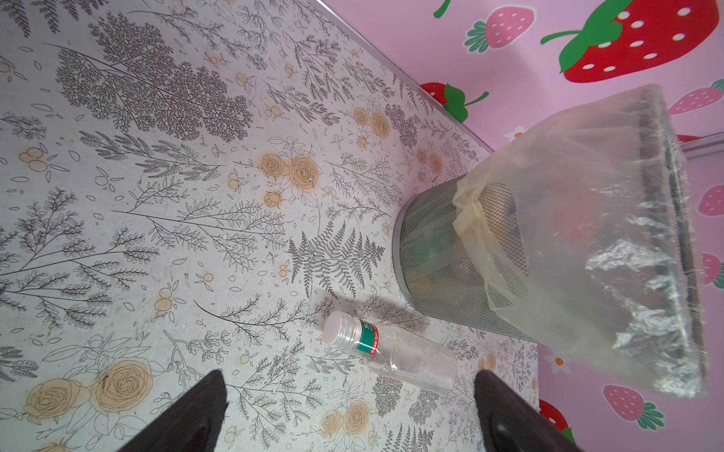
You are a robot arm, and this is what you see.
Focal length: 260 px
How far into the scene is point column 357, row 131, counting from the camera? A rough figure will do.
Roughly 0.39 meters
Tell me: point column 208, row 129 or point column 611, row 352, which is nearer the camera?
Point column 611, row 352
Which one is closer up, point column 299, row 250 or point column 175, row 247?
Point column 175, row 247
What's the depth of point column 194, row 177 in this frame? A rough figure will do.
Roughly 0.26 meters
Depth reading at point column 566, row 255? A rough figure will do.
Roughly 0.19 meters
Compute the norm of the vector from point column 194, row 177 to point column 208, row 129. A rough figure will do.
Roughly 0.05 meters
